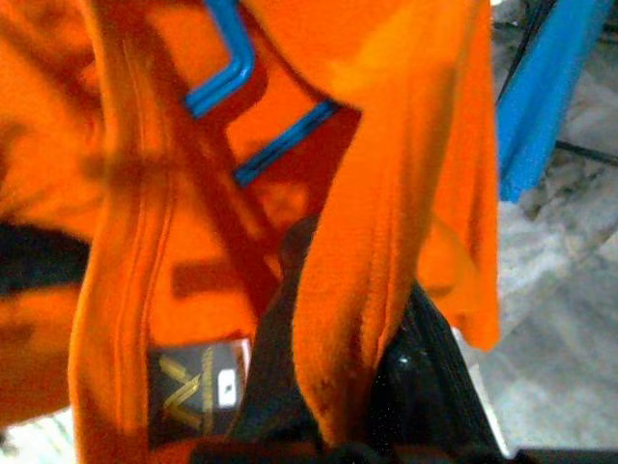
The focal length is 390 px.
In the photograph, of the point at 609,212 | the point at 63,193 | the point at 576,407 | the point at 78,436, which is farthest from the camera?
the point at 609,212

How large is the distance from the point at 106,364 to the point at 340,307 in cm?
6.5

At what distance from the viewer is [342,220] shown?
0.203ft

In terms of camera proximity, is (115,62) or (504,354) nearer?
(115,62)

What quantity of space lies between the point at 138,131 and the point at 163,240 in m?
0.029

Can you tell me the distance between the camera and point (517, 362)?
73.5cm

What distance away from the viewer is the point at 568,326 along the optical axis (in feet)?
2.509

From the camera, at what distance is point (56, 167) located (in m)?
0.106

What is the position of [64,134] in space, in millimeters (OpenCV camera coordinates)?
(-65, -25, 103)

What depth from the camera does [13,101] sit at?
0.100 meters

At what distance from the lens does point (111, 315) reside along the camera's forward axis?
0.310 feet

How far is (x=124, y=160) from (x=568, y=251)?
0.982 m

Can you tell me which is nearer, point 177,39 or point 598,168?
point 177,39

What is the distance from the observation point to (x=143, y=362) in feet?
0.318

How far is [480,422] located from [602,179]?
1.162 m

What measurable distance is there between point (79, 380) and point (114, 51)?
80 millimetres

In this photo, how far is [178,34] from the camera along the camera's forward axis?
0.112 meters

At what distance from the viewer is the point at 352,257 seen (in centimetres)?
6.0

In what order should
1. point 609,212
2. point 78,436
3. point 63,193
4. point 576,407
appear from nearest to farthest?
point 78,436 → point 63,193 → point 576,407 → point 609,212

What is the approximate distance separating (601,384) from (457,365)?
0.853 metres

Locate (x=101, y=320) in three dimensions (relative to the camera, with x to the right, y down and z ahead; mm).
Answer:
(-50, 22, 93)

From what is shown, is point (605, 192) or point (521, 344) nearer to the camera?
point (521, 344)

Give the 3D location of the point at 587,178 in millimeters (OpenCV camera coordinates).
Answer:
(700, -125, 978)
